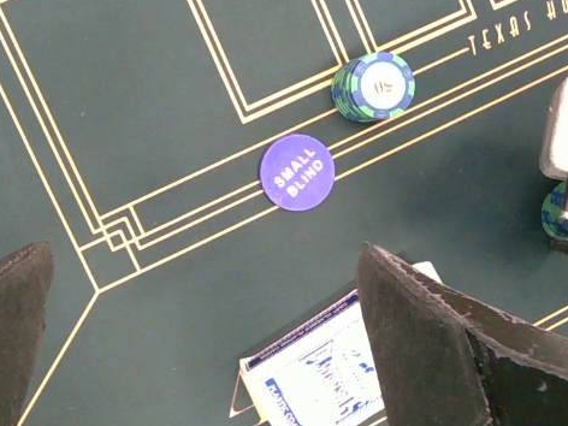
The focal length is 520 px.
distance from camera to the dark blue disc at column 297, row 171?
around 32.0 centimeters
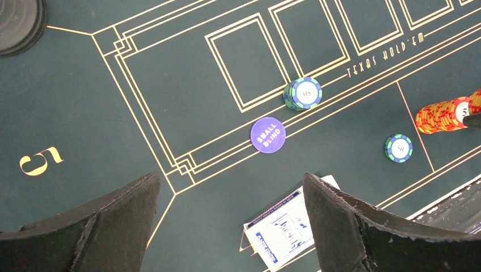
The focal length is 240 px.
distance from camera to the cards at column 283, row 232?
around 31.0 centimeters
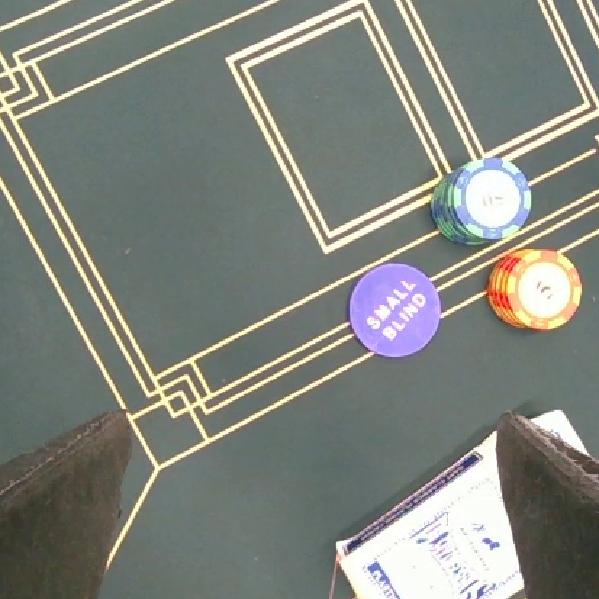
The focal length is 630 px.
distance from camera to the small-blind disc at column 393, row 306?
around 31.6 centimeters
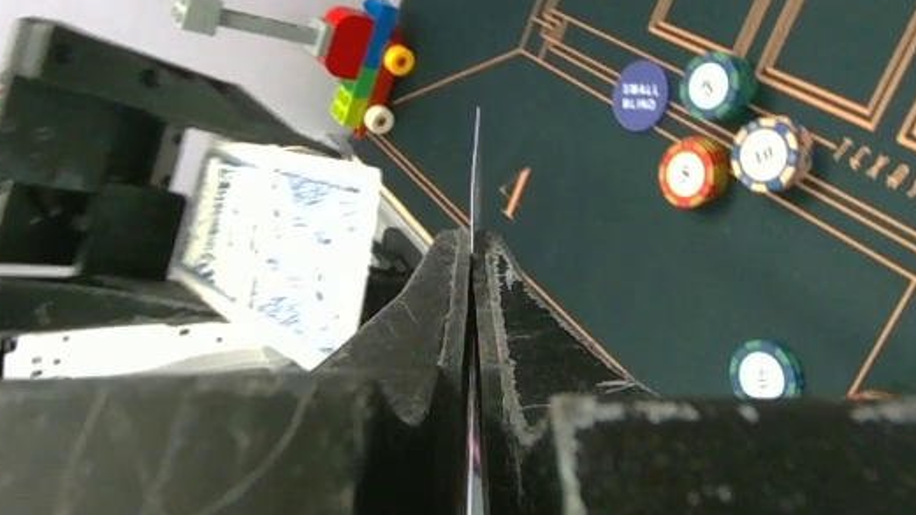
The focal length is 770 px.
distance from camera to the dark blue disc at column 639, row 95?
around 51.1 centimeters
